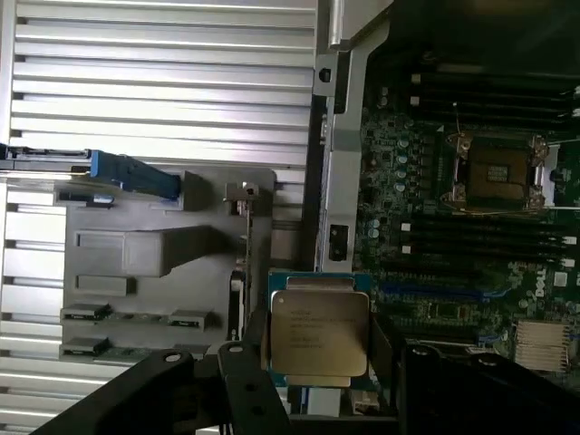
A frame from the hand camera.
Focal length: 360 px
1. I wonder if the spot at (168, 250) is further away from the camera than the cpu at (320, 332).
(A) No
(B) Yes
B
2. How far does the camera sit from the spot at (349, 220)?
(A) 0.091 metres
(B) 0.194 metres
B
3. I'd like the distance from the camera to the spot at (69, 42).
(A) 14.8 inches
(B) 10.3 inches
A
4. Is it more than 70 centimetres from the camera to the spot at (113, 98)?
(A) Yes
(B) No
B
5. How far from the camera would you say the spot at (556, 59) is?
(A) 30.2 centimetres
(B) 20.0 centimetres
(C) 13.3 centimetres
A
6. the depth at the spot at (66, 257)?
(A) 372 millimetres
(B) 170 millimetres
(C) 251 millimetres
A
